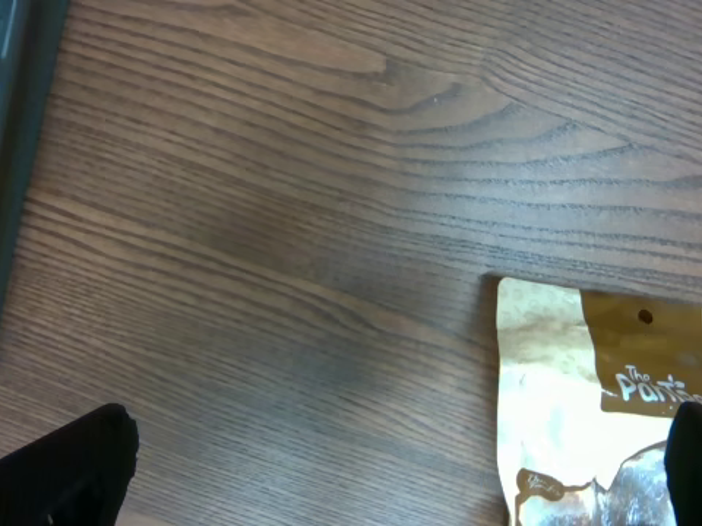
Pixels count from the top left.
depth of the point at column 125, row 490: 9 centimeters
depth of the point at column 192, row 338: 27 centimeters
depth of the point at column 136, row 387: 28 centimeters
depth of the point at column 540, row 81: 24 centimeters
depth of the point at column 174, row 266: 27 centimeters
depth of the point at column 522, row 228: 25 centimeters
